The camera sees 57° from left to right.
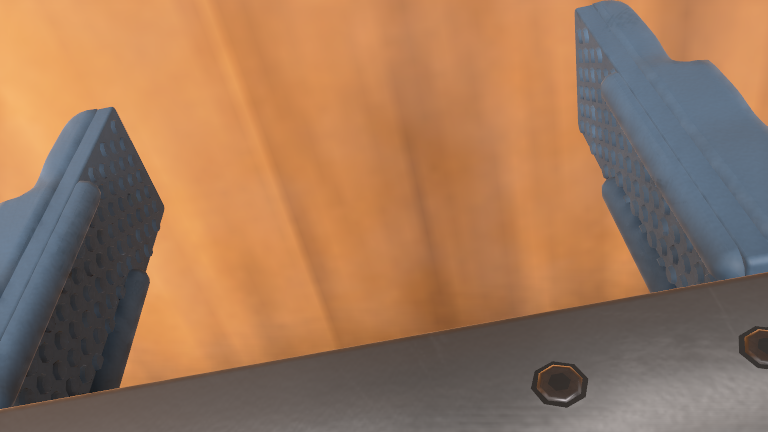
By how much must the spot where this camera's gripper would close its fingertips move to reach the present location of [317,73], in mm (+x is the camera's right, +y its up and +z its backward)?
(-19, 34, -125)

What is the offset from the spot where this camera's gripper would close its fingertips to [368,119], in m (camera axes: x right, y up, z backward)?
(0.000, 0.018, -0.139)

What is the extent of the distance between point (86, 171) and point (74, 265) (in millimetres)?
20

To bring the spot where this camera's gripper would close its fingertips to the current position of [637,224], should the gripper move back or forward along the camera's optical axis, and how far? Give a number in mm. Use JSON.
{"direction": "back", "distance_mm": 31}

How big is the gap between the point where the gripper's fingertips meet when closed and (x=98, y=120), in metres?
0.05

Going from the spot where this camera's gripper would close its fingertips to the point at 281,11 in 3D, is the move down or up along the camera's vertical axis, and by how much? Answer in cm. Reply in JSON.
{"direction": "up", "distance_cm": 5.4}

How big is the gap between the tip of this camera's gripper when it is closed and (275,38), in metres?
0.13

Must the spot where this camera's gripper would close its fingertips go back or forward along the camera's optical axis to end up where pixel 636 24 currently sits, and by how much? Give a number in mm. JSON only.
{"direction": "back", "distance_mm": 24}

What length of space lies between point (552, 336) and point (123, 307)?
92 millimetres

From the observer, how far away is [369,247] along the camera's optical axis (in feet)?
1.09

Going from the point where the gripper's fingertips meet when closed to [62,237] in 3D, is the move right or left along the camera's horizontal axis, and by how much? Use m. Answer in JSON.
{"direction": "left", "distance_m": 0.045}

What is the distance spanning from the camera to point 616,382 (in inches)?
2.37

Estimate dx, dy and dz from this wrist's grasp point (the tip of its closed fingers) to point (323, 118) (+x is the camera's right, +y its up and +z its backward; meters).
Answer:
(-0.018, 0.018, -0.137)

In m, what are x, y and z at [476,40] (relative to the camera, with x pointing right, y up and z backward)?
(0.035, 0.067, -0.272)

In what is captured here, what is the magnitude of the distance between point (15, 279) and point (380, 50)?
0.19m

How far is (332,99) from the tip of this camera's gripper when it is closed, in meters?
0.14

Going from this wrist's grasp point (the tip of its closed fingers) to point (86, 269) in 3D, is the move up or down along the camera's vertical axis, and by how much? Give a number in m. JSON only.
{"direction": "down", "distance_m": 0.031}

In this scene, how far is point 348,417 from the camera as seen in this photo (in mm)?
63

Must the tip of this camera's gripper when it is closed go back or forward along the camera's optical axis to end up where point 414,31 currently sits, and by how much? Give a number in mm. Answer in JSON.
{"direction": "forward", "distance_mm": 116}

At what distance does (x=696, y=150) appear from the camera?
3.86 inches
